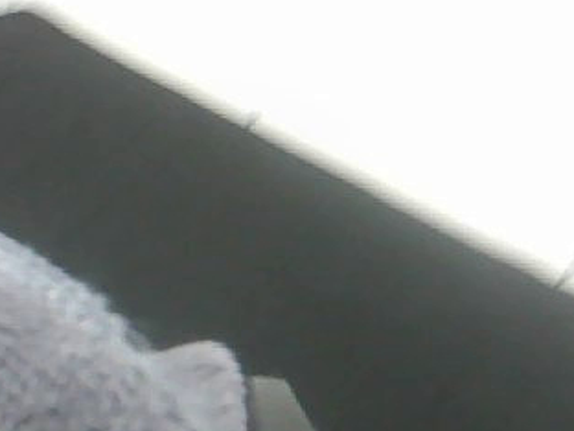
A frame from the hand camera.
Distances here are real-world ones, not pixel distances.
* **spatial distance pixel (346, 72) to pixel (190, 153):** 165 mm
* **pixel (346, 72) camera depth:** 843 mm
* **measured depth of pixel (68, 118):** 885 mm
* **spatial distance pixel (457, 46) to pixel (241, 310):** 283 mm
* **pixel (267, 89)/pixel (536, 109) farther from lens:** pixel (267, 89)
* **pixel (241, 310) distance from viewpoint:** 728 mm
* **range pixel (68, 118) to pixel (267, 89):** 196 mm
